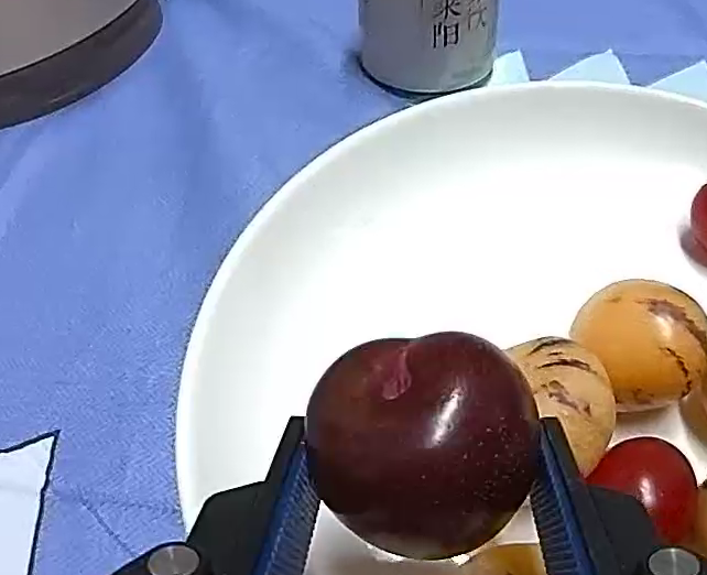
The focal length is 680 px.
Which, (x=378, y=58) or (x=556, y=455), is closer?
(x=556, y=455)

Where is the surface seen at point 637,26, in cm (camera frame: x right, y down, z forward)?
(15.7, -14.7, 33.7)

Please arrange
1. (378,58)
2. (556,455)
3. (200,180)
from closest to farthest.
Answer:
1. (556,455)
2. (200,180)
3. (378,58)

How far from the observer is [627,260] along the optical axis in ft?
0.726

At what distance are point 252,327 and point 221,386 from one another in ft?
0.071

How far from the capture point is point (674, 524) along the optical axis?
0.136 m

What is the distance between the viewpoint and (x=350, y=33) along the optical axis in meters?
0.336

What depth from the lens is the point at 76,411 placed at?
0.206m

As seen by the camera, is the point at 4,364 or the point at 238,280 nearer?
the point at 238,280

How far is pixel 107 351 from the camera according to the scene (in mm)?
220

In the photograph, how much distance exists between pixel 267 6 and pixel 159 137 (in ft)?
0.400

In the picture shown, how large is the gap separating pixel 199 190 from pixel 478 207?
0.369ft

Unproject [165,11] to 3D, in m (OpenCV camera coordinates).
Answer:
(-0.117, -0.164, 0.375)

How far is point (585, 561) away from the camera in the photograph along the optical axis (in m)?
0.080

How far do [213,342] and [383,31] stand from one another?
0.172 metres

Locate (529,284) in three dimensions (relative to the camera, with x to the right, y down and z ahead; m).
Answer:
(0.057, -0.001, 0.217)

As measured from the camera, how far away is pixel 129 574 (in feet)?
0.253

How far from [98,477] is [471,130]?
0.561 feet

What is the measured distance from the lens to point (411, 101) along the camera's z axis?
29.7 centimetres

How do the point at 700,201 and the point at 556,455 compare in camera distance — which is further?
the point at 700,201

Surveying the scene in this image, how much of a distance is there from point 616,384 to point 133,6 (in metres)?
0.310

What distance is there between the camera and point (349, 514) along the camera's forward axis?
0.105 meters

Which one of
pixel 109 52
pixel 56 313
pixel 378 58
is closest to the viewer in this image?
pixel 56 313
